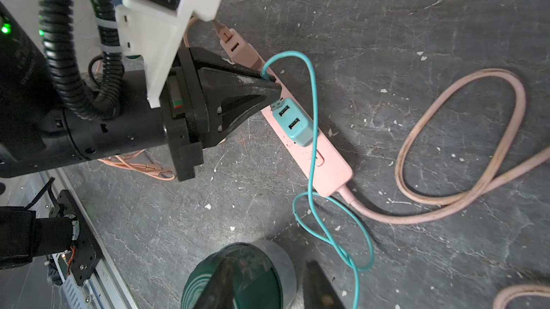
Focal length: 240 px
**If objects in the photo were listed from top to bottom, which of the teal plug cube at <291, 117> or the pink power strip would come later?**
the pink power strip

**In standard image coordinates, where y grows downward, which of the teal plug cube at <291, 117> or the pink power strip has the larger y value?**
the pink power strip

